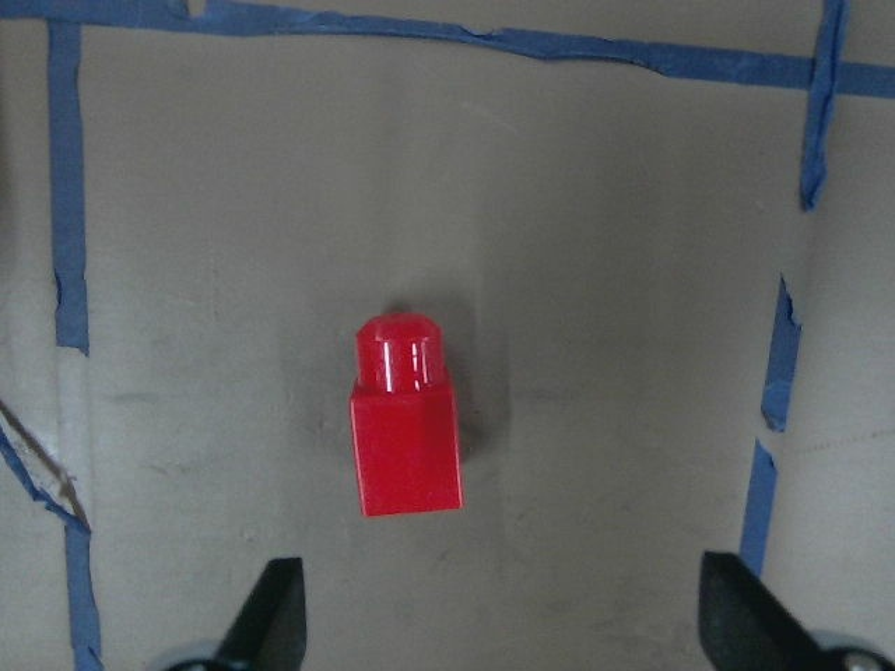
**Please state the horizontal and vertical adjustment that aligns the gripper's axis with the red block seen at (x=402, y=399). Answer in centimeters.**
You'd move 2.6 centimeters left and 3.6 centimeters up.

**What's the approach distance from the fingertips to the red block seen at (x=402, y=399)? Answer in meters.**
The red block seen at (x=402, y=399): 0.033 meters.

